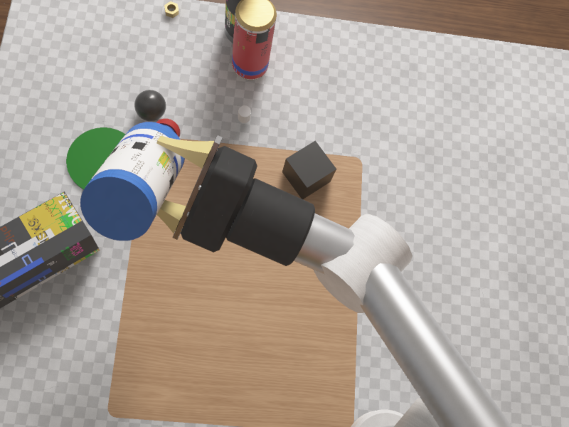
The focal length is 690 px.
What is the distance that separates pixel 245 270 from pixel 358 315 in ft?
0.527

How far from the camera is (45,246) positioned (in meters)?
0.826

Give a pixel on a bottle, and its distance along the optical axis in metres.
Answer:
[132, 182], 0.605 metres

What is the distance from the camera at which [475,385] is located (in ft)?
2.034

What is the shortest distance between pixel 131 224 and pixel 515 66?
0.696m

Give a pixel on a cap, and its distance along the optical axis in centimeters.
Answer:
[244, 114], 96.4 centimeters

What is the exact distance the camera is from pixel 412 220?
3.160ft

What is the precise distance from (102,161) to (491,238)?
1.791 feet

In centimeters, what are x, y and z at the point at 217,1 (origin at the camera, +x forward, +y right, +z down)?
(194.8, -18.7, -59.6)

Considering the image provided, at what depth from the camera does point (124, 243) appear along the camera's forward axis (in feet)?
2.983

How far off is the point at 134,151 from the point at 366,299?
26.5 cm

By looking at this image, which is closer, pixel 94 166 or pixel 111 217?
pixel 111 217

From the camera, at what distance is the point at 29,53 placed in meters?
0.979

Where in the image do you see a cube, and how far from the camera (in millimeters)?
(309, 169), 916 millimeters

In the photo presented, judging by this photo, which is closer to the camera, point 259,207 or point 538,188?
point 259,207

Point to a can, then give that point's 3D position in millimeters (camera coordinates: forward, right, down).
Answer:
[253,38], at (895, -40, -226)

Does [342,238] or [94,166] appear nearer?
[342,238]

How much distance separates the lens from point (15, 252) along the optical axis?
0.820 meters

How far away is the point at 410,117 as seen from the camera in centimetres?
101.3

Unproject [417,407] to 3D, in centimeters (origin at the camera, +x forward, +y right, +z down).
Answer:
(70.3, 13.5, 19.7)

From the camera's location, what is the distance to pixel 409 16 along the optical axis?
2001 mm
